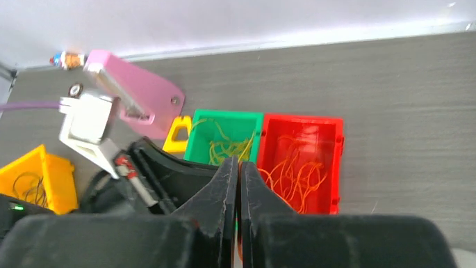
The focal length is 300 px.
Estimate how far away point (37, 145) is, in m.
0.686
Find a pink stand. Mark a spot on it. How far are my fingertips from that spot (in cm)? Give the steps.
Where the fingertips would meet: pixel (238, 165), depth: about 14.9 cm
Pink stand: pixel (151, 98), depth: about 53.9 cm
Forward = object depth - fingertip depth = 53.9 - 14.9 = 39.0 cm
Right of the fingertips: about -16.4 cm
Down from the fingertips: about -7.5 cm
Straight-line distance = sqrt(forward^2 + right^2 + down^2) = sqrt(39.0^2 + (-16.4)^2 + (-7.5)^2) = 43.0 cm
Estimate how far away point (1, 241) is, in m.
0.190
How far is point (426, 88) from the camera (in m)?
0.506
